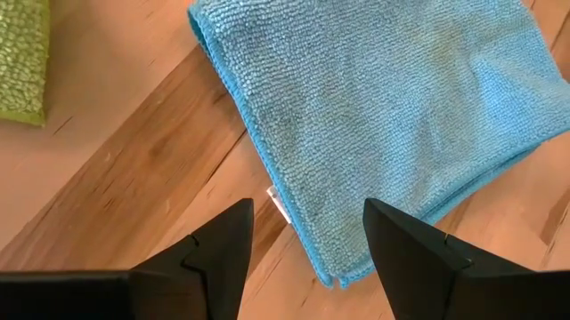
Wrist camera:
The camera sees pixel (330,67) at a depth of 14.9 centimeters.
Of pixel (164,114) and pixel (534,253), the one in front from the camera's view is pixel (164,114).
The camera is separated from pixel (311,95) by 14.5 centimeters.
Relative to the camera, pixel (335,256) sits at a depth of 14.3 centimeters.
